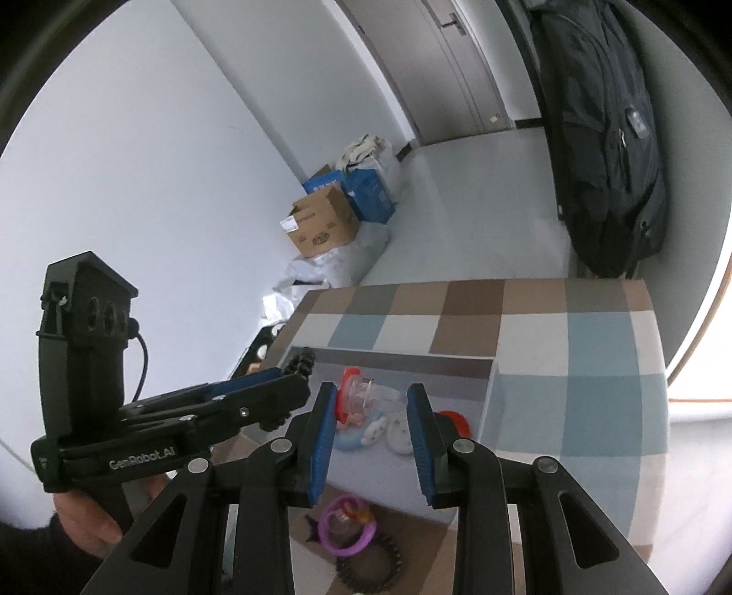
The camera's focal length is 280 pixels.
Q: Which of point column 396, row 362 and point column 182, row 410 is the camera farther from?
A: Point column 396, row 362.
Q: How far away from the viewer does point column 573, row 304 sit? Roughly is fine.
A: About 8 inches.
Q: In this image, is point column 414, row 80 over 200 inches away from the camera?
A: No.
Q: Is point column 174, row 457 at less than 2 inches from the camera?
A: No.
